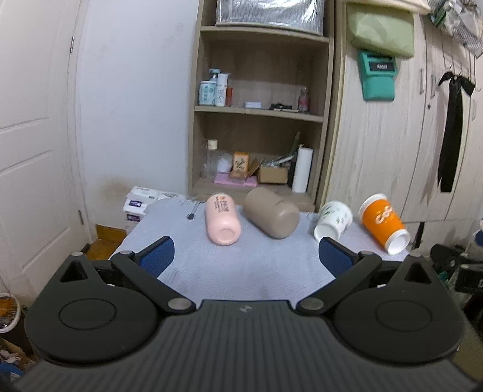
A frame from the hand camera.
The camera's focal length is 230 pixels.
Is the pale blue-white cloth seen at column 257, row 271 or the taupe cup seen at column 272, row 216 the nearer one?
The pale blue-white cloth.

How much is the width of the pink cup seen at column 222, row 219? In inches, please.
That'd be about 2.4 inches.

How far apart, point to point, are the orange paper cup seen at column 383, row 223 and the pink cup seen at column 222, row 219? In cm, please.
My estimate is 34.0 centimeters.

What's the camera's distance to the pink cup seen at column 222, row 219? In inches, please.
It's roughly 15.3 inches from the lens.

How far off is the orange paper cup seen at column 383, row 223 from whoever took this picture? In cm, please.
41.4 centimeters.

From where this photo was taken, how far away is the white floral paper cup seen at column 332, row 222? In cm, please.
It's roughly 41.1 centimeters from the lens.

